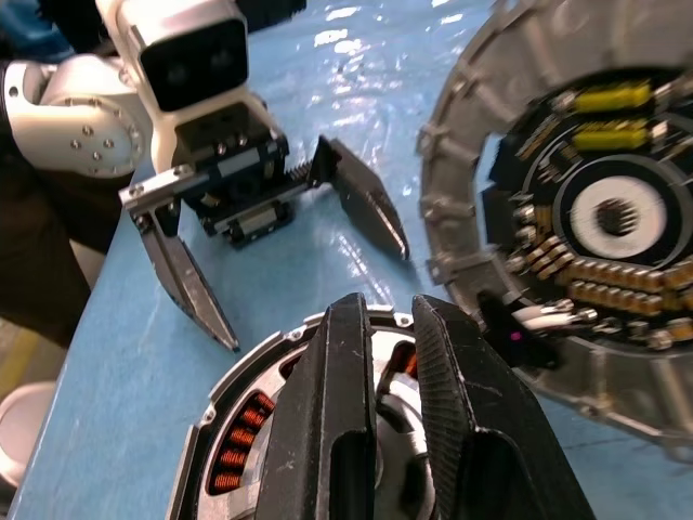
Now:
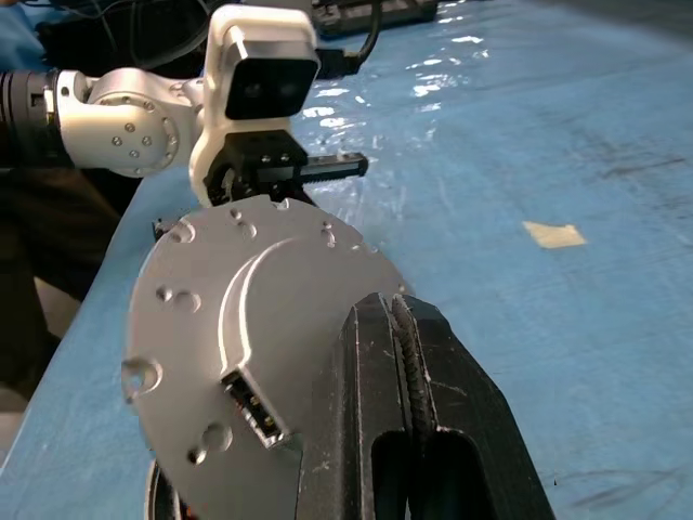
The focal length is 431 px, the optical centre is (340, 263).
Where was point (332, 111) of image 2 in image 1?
[347, 33]
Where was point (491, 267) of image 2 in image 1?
hidden
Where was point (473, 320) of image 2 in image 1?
hidden
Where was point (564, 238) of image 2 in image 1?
hidden
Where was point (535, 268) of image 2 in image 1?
hidden
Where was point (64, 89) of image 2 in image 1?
moved
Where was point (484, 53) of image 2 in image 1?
out of view
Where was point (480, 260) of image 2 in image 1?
hidden
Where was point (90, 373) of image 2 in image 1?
[115, 342]
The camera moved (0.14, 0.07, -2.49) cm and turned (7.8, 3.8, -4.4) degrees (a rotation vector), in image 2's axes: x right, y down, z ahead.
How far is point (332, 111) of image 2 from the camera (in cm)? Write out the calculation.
Same point in image 1: (347, 33)
Lens distortion: small
Without the rotation = (347, 33) rotated by (-7.8, -3.8, 4.4) degrees = (333, 104)
Disparity in y = 104 − 111 = -7 px, too small to triangulate
Depth by eye ≈ 44.5 cm
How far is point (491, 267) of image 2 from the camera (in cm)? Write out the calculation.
Same point in image 1: hidden, so can't triangulate
Depth by eye ≈ 23.2 cm
